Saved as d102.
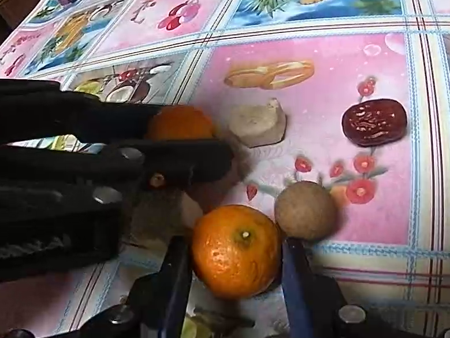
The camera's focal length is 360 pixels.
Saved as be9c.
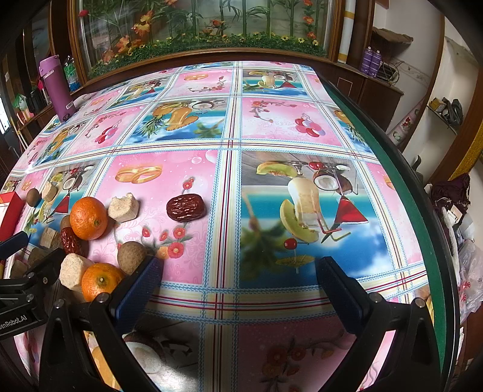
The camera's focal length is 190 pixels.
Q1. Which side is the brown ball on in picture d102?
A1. right

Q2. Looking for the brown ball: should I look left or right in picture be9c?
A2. left

